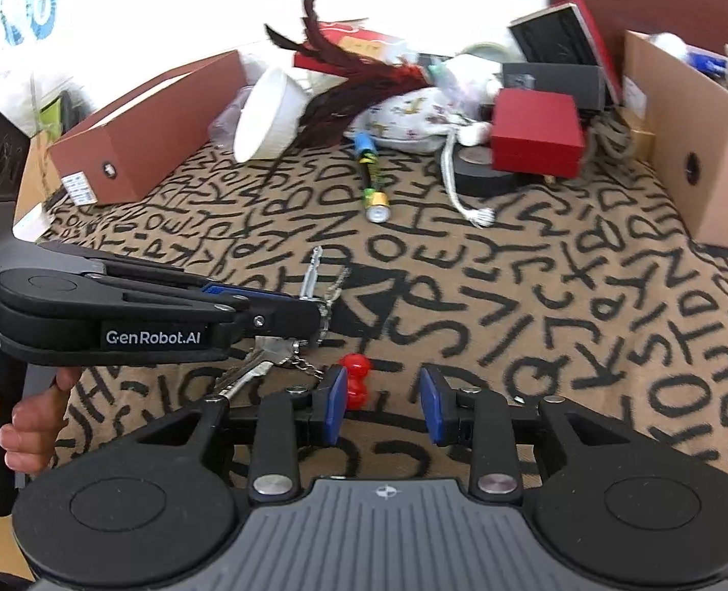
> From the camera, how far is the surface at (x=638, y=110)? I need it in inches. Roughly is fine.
11 in.
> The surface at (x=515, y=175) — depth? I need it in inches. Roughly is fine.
11 in.
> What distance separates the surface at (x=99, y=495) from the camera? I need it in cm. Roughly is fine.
5 cm.
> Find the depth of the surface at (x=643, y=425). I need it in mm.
135 mm.
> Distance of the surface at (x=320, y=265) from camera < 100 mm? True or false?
False.
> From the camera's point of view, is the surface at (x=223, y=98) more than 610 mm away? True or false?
False.
